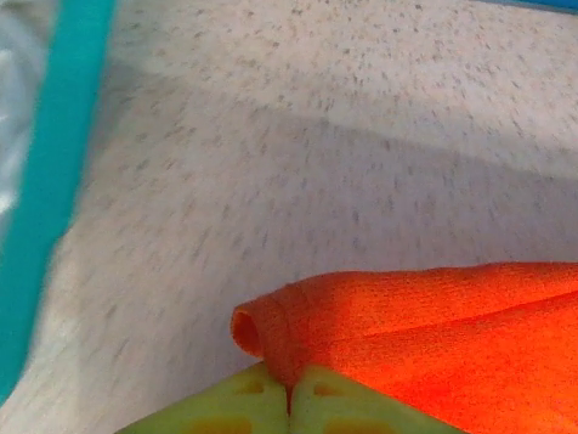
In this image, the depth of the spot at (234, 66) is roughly 0.263 m.
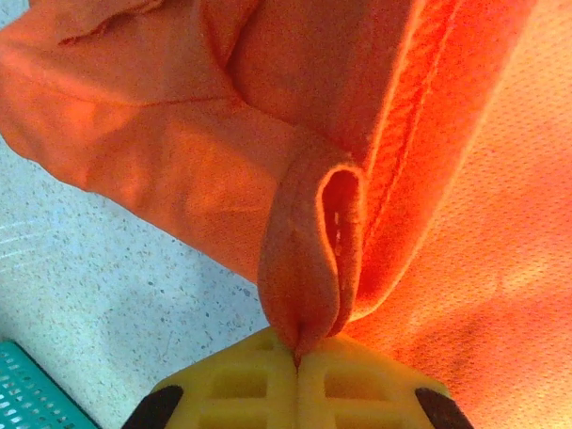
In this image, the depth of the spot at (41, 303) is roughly 0.349 m.
